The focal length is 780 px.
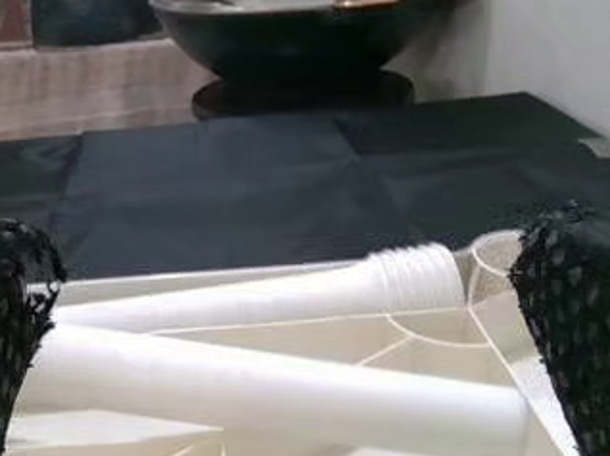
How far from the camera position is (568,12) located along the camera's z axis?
2.274ft

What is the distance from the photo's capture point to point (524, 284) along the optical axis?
102 mm

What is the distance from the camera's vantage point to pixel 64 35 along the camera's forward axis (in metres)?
1.174

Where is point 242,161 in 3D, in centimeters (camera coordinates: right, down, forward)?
(-5.2, -5.3, 63.0)

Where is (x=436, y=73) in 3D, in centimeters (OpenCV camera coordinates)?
(16.1, -19.3, 99.9)

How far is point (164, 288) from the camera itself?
35.1 centimetres

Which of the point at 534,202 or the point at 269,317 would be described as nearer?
the point at 269,317

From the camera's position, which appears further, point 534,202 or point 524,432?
point 534,202

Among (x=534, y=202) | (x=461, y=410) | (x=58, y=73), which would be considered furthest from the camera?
(x=58, y=73)

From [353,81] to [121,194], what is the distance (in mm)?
407

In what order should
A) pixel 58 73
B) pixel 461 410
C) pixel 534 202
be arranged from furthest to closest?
pixel 58 73 → pixel 534 202 → pixel 461 410

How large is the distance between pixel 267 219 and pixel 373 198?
7.7 cm

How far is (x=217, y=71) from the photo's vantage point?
0.940m

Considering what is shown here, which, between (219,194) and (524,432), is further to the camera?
(219,194)

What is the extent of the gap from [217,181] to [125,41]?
2.302 feet

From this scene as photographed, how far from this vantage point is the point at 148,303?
336 mm

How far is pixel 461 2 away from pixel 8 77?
69.6cm

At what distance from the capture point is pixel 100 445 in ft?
0.908

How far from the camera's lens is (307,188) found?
0.571 m

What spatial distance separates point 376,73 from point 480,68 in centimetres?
11.9

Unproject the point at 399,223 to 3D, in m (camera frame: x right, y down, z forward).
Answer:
(0.059, -0.003, 0.510)

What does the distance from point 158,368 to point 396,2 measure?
62.8cm

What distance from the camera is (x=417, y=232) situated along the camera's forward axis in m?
0.497
